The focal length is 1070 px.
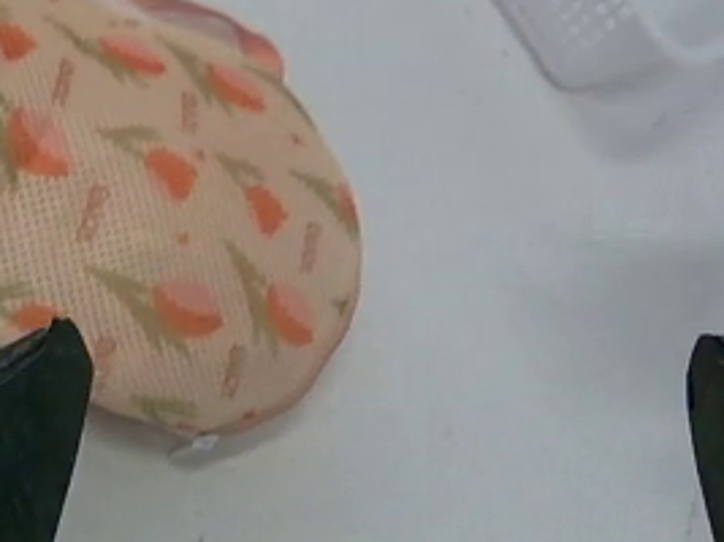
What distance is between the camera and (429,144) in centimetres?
60.1

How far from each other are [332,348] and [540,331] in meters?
0.18

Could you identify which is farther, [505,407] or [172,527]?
[505,407]

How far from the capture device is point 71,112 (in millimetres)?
414

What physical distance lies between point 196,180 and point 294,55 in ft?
0.51

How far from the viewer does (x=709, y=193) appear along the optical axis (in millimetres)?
753

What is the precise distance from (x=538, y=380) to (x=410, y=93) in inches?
7.02

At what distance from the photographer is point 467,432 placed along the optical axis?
539mm

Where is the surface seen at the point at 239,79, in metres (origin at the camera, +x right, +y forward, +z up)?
(-0.055, 0.481, 0.087)

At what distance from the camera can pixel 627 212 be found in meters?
0.69

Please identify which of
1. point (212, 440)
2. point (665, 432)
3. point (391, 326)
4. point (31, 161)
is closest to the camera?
point (31, 161)

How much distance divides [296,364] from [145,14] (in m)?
0.20

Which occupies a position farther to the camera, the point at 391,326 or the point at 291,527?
the point at 391,326

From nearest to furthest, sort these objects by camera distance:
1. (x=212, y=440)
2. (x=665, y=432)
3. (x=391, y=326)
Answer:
(x=212, y=440) < (x=391, y=326) < (x=665, y=432)

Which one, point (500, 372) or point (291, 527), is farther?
point (500, 372)

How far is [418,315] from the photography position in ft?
1.80

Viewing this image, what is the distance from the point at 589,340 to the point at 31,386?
51.7 cm

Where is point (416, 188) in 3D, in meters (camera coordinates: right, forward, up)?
(0.030, 0.583, 0.046)

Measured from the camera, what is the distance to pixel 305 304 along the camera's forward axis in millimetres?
448

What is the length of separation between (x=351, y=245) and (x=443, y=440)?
4.64 inches

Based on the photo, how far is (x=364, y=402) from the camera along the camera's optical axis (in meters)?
0.51

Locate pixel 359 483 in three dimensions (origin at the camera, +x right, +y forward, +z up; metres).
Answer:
(-0.001, 0.491, -0.097)

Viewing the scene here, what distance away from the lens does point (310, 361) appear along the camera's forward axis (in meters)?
0.45
